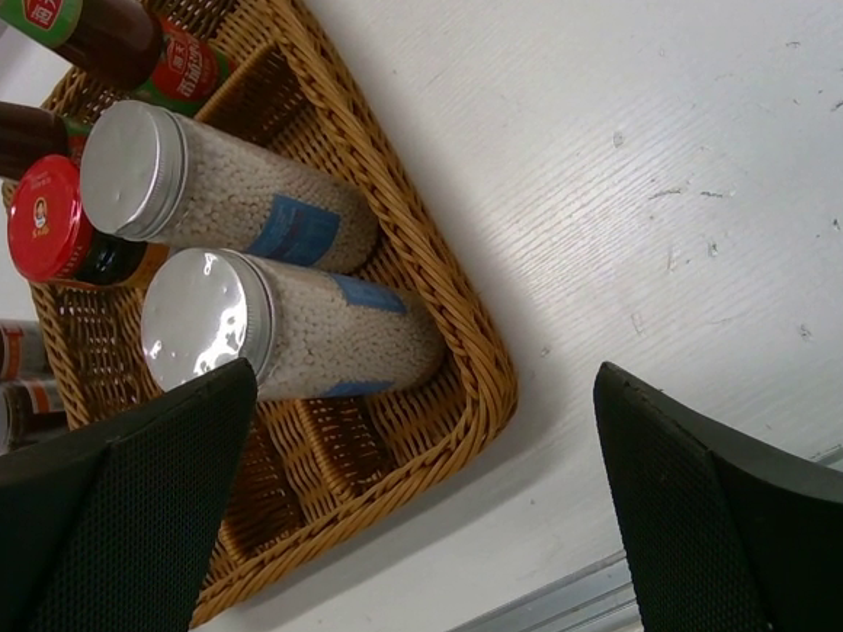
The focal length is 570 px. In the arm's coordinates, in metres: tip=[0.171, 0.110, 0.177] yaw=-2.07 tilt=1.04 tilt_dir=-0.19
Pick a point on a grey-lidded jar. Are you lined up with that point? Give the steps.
Grey-lidded jar: at (169, 180)
Where the gripper would land if lowered vertically: (587, 369)
Error right in the image ≈ -0.128 m
Error up in the image ≈ 0.076 m
Image right, in the arm's axes = (cos(yaw), sin(yaw)) = (cos(-2.07), sin(-2.07)) = (-0.479, -0.878)
Image up, in the arm's axes = (-sin(yaw), cos(yaw)) = (0.878, -0.479)
Move = error right · image right + error up · image up = -0.128 · (-0.479, -0.878) + 0.076 · (0.878, -0.479) = (0.128, 0.076) m
Target = tip + move = (0.171, 0.110) + (0.128, 0.076) = (0.299, 0.186) m
Length of the move = √(0.128² + 0.076²) = 0.149 m
Lined up (within 0.02 m)? 0.149 ≥ 0.02, so no
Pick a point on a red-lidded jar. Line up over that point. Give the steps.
Red-lidded jar: at (57, 247)
Where the gripper would land if lowered vertically: (587, 369)
Error right in the image ≈ -0.223 m
Error up in the image ≈ 0.058 m
Image right, in the arm's axes = (cos(yaw), sin(yaw)) = (cos(-2.07), sin(-2.07)) = (-0.479, -0.878)
Image up, in the arm's axes = (-sin(yaw), cos(yaw)) = (0.878, -0.479)
Move = error right · image right + error up · image up = -0.223 · (-0.479, -0.878) + 0.058 · (0.878, -0.479) = (0.158, 0.168) m
Target = tip + move = (0.171, 0.110) + (0.158, 0.168) = (0.329, 0.278) m
Length of the move = √(0.158² + 0.168²) = 0.231 m
Lined up already (within 0.02 m)? 0.231 ≥ 0.02, so no
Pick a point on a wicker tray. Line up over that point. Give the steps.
Wicker tray: at (330, 465)
Where the gripper would land if lowered vertically: (587, 369)
Error right in the image ≈ -0.116 m
Error up in the image ≈ -0.050 m
Image right, in the arm's axes = (cos(yaw), sin(yaw)) = (cos(-2.07), sin(-2.07)) = (-0.479, -0.878)
Image up, in the arm's axes = (-sin(yaw), cos(yaw)) = (0.878, -0.479)
Move = error right · image right + error up · image up = -0.116 · (-0.479, -0.878) + (-0.050) · (0.878, -0.479) = (0.012, 0.126) m
Target = tip + move = (0.171, 0.110) + (0.012, 0.126) = (0.183, 0.236) m
Length of the move = √(0.012² + 0.126²) = 0.127 m
Lined up already (within 0.02 m)? 0.127 ≥ 0.02, so no
